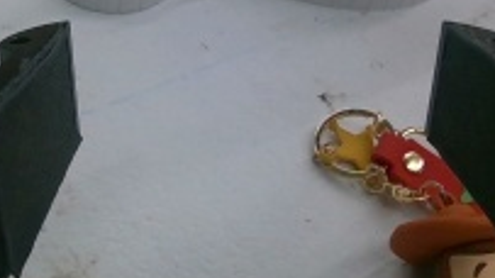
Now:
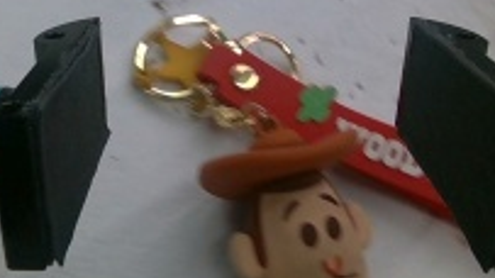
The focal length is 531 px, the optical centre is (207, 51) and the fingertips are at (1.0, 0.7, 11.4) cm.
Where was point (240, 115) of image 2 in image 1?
[414, 192]
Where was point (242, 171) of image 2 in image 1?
[432, 234]
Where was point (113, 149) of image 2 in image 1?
[306, 214]
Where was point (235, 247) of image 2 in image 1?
out of view
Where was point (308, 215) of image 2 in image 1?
out of view
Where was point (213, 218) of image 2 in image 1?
[396, 277]
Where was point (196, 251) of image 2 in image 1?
out of view
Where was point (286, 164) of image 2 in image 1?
[474, 231]
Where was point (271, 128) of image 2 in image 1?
[449, 202]
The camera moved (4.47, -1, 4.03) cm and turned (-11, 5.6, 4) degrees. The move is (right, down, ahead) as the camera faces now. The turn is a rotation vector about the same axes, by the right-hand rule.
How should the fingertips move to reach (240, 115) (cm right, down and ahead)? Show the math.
Same point in image 1: (414, 192)
Lens distortion: small
Corrected for the turn = (414, 192) rotated by (11, -5.6, -4) degrees = (356, 72)
Shift in x = 356 - 240 = 116 px
Pixels from centre = 356 - 207 = 149 px
Depth = (focal length * move right - pixels from centre * move ahead) / shift = (531 * 4.47 - 149 * 4.03) / 116 = (2373.57 - 600.47) / 116 = 1773.1 / 116 = 15.3 cm
Right of the camera = (x - centre x) * depth / focal length = (240 - 207) * 15.3 / 531 = 1.0 cm
Down from the camera = (y - centre y) * depth / focal length = (115 - 51) * 15.3 / 531 = 1.8 cm
Offset = (right, down, depth) - fingertips = (1.0, 1.8, 15.3) - (1.0, 0.7, 11.4) = (0.0, 1.1, 3.9) cm
Is that point where the fingertips would close? no
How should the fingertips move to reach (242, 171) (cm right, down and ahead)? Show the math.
Same point in image 1: (432, 234)
Lens distortion: small
Corrected for the turn = (432, 234) rotated by (11, -5.6, -4) degrees = (373, 109)
Shift in x = 373 - 242 = 131 px
Pixels from centre = 373 - 207 = 166 px
Depth = (focal length * move right - pixels from centre * move ahead) / shift = (531 * 4.47 - 166 * 4.03) / 131 = (2373.57 - 668.98) / 131 = 1704.59 / 131 = 13.0 cm
Right of the camera = (x - centre x) * depth / focal length = (242 - 207) * 13.0 / 531 = 0.9 cm
Down from the camera = (y - centre y) * depth / focal length = (171 - 51) * 13.0 / 531 = 2.9 cm
Offset = (right, down, depth) - fingertips = (0.9, 2.9, 13.0) - (1.0, 0.7, 11.4) = (-0.1, 2.2, 1.6) cm
Is that point where the fingertips would close? no
